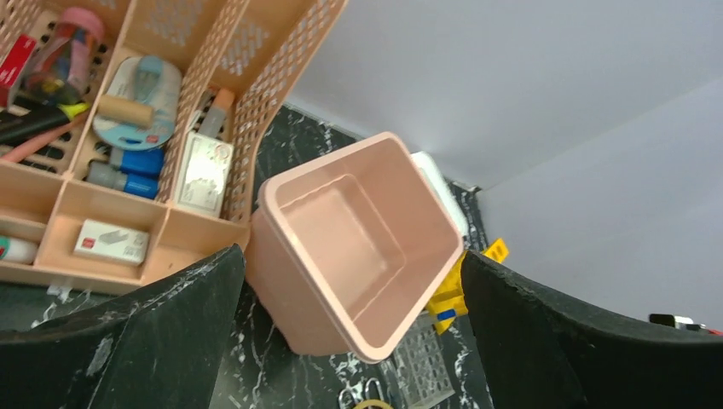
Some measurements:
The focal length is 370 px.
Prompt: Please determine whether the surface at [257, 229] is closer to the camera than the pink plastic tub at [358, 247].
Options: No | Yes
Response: Yes

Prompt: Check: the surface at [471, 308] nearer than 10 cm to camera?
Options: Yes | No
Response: No

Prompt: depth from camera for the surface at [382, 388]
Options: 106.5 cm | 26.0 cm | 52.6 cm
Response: 52.6 cm

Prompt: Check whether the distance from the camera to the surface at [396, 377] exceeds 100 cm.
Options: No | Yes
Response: No

